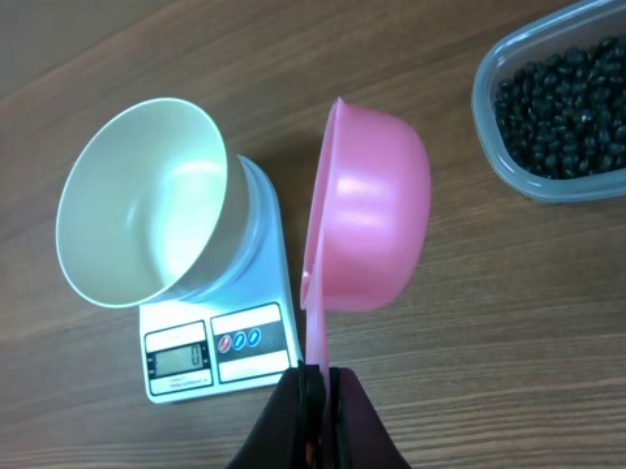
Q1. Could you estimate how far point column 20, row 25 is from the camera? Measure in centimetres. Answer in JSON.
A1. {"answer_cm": 54.1}

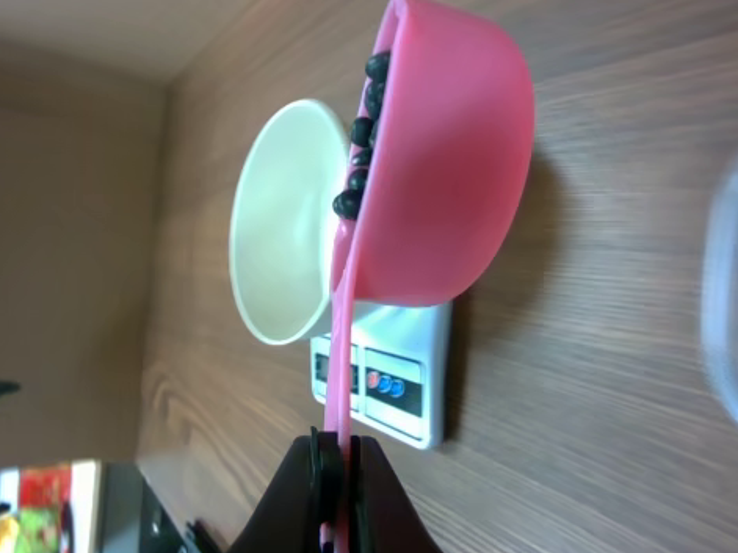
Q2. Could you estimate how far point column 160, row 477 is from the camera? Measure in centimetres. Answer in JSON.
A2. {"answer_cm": 88.6}

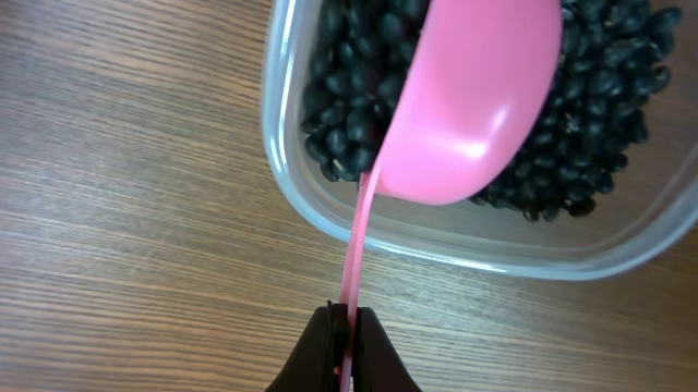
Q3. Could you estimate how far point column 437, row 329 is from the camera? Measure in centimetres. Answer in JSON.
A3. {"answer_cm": 24.8}

